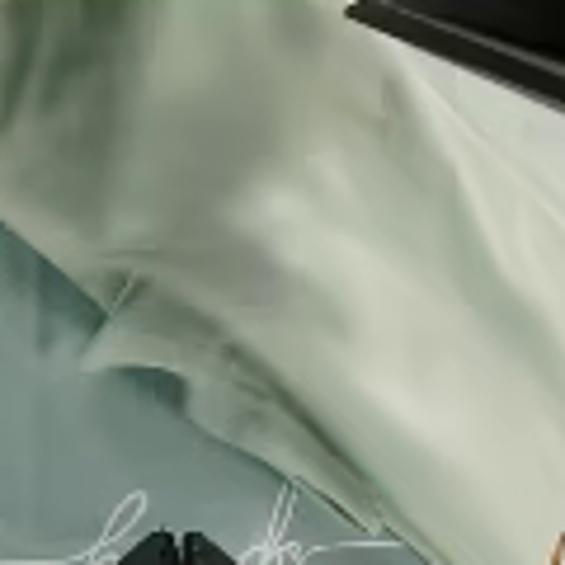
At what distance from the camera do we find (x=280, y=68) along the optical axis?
1.452 ft

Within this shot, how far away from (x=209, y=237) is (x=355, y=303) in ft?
0.217

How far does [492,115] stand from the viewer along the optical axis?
50.6 cm

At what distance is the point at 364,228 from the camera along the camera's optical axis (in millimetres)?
449

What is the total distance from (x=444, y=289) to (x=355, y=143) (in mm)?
69

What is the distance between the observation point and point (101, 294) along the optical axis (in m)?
0.387

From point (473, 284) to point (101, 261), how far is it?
0.165 m

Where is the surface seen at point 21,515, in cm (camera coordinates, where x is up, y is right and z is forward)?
(-7.5, -8.5, 35.8)

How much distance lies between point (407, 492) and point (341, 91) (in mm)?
159

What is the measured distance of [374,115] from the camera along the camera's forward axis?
466 mm

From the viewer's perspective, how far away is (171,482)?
39.2 cm

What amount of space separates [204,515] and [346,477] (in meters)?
0.065

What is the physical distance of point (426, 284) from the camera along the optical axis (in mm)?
462

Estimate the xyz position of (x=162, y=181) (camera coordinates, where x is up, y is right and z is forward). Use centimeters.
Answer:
(3.6, -4.3, 40.6)

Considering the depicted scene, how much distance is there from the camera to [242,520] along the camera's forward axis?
405 mm

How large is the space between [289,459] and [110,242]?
10.5 cm

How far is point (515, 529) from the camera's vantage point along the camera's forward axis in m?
0.467

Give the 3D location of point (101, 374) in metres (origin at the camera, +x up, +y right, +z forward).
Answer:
(-0.031, -0.062, 0.383)
